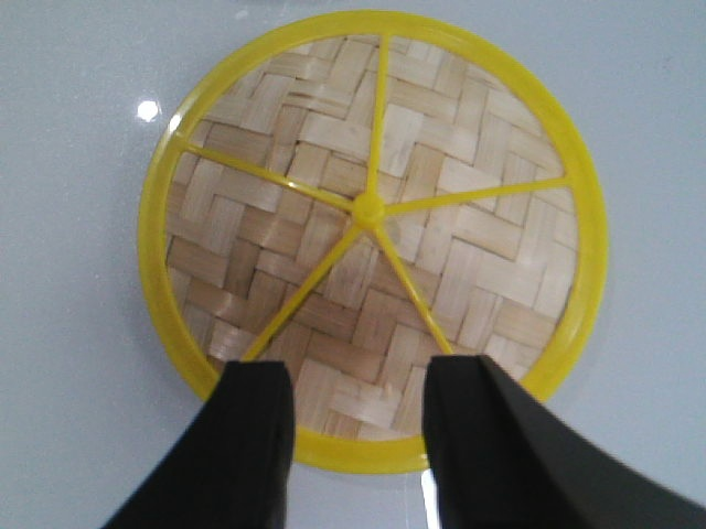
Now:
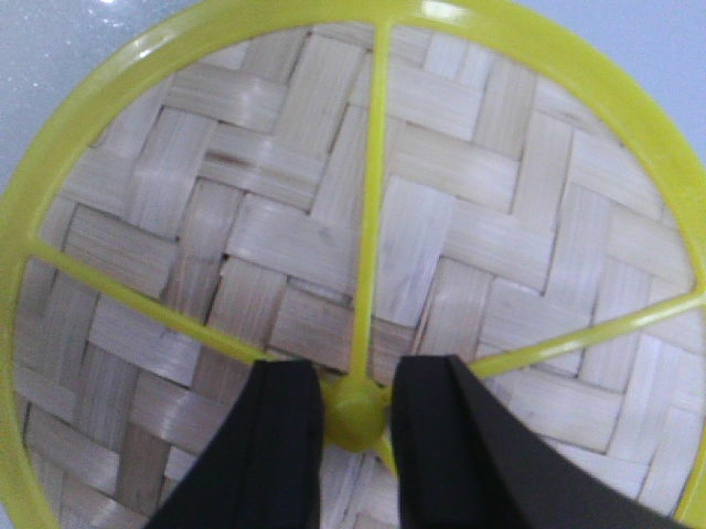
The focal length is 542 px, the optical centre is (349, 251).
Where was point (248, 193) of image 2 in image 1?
[311, 110]
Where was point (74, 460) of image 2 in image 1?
[199, 265]
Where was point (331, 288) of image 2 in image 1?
[355, 156]
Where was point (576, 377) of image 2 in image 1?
[493, 213]
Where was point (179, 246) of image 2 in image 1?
[272, 138]
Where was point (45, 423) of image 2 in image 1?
[182, 247]
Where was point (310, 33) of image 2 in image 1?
[346, 39]
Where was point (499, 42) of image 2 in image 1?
[447, 44]
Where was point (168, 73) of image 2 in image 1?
[268, 57]
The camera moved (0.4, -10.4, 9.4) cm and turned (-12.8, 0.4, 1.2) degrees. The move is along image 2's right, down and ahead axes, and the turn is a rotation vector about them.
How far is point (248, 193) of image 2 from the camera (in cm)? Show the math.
In image 1: (311, 110)
Lens distortion: small
Corrected for the turn = (311, 110) rotated by (12.8, -0.4, -1.2) degrees = (299, -29)
Parallax in y = -29 − 193 = -222 px
Pixels from centre = -29 − 251 = -280 px
Depth = (focal length × move down − pixels from centre × move ahead) / parallax = (542 × (-10.4) − (-280) × 9.4) / (-222) = (-5636.8 − (-2632)) / (-222) = -3004.8 / (-222) = 13.5 cm
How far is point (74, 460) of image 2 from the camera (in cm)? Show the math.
In image 1: (199, 265)
Lens distortion: small
Corrected for the turn = (199, 265) rotated by (12.8, -0.4, -1.2) degrees = (191, 146)
Parallax in y = 146 − 460 = -314 px
Pixels from centre = 146 − 251 = -105 px
Depth = (focal length × move down − pixels from centre × move ahead) / parallax = (542 × (-10.4) − (-105) × 9.4) / (-314) = (-5636.8 − (-987)) / (-314) = -4649.8 / (-314) = 14.8 cm
